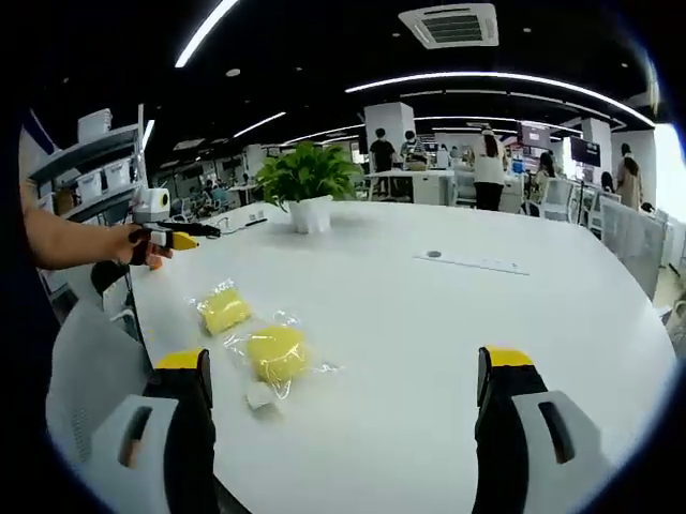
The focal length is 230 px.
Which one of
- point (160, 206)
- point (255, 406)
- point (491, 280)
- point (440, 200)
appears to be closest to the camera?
point (255, 406)

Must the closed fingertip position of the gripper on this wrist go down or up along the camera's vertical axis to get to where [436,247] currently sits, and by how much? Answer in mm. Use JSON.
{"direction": "up", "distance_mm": 68}

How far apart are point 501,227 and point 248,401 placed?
85.4cm

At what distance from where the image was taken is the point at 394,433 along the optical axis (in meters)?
0.170

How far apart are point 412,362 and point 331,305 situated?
18.4cm

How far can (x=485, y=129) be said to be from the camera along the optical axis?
1.928 m

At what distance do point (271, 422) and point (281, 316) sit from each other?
20.6 centimetres

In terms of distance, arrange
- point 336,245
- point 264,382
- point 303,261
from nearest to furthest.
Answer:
1. point 264,382
2. point 303,261
3. point 336,245

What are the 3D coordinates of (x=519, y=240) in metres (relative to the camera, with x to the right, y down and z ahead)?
(0.542, -0.038, 0.549)

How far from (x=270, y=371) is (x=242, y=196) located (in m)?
5.504

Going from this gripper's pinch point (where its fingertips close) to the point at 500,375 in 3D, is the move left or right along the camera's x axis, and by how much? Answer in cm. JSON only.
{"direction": "right", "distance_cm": 5.4}

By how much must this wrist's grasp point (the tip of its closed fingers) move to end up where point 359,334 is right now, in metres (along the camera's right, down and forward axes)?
(0.011, 0.067, 0.193)

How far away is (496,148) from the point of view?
6.157 feet

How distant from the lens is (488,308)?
12.55 inches

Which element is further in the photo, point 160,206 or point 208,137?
point 208,137

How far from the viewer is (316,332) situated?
33.4cm

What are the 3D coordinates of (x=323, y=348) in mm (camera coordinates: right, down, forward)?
(-31, 137, 302)

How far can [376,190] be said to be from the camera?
12.961 ft

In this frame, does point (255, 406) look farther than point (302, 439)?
Yes

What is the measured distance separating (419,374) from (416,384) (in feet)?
0.057

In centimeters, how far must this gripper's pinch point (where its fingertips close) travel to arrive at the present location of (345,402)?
14.4

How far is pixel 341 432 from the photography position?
0.587 ft

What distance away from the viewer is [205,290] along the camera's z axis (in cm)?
48.8

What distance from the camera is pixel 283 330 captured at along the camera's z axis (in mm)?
285

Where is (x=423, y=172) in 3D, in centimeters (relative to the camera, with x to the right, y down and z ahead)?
(110.9, -112.1, 290.2)

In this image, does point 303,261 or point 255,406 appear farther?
point 303,261

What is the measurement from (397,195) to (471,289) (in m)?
3.675
